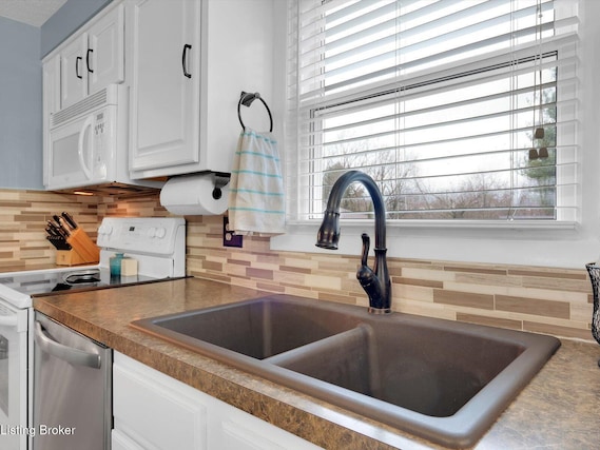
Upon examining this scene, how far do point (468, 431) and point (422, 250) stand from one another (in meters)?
0.69

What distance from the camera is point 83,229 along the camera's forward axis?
2800mm

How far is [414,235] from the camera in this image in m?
1.18

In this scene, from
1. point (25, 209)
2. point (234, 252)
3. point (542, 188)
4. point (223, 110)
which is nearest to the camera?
point (542, 188)

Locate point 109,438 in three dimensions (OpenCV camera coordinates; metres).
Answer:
(-0.50, 0.56, 1.03)

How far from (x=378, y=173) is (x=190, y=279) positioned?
1.06 metres

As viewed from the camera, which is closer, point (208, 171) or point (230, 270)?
point (208, 171)

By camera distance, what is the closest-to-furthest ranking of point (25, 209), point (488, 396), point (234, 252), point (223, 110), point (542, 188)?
point (488, 396) < point (542, 188) < point (223, 110) < point (234, 252) < point (25, 209)

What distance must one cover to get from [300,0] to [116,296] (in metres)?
1.32

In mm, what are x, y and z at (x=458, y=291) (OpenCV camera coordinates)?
(431, 181, 1087)

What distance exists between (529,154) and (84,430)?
1.42 meters

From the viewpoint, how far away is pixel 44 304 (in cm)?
139

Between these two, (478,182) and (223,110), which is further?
(223,110)

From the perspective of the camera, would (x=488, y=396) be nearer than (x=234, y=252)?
Yes

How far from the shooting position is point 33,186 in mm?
2530

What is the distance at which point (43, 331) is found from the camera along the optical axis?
138 cm

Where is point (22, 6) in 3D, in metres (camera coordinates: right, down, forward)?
(-1.64, -1.29, 2.33)

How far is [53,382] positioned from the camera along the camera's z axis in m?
1.29

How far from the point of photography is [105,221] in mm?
2291

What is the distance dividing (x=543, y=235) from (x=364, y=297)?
541mm

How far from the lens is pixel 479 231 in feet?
3.47

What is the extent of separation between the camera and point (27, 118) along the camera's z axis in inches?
98.8

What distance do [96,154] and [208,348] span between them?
143 cm
